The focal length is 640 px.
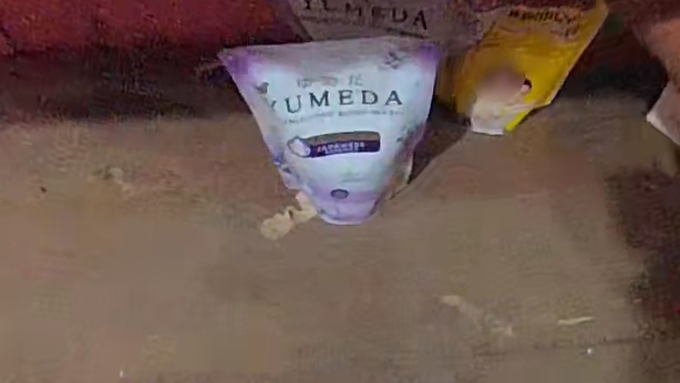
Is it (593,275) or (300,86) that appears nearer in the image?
(300,86)

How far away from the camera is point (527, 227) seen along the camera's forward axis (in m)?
0.55

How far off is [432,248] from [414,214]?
3.5 cm

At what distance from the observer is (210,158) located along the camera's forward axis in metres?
0.60

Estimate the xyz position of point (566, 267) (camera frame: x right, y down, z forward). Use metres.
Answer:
(0.186, 0.062, 0.525)

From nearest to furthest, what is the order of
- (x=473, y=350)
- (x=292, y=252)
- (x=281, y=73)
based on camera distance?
(x=281, y=73)
(x=473, y=350)
(x=292, y=252)

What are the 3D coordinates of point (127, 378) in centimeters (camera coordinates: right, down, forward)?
(-17.2, 15.1, 51.9)

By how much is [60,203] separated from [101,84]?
0.12 metres

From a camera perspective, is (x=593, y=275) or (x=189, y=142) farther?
(x=189, y=142)

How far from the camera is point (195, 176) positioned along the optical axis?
0.60 meters

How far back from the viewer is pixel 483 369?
488mm

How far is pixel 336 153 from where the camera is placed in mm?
477

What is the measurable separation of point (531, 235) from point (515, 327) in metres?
0.09

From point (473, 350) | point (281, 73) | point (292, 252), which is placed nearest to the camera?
point (281, 73)

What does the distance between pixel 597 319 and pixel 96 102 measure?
0.48 metres

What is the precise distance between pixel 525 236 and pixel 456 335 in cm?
10.9

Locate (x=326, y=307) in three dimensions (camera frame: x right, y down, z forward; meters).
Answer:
(-0.012, 0.096, 0.531)

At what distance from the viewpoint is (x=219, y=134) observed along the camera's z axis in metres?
0.60

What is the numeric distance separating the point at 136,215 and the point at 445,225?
27.9cm

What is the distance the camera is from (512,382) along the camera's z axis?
482 millimetres

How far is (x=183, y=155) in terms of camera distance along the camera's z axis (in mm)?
604

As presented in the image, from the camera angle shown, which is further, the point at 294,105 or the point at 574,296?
the point at 574,296

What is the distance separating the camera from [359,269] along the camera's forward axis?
1.761 feet
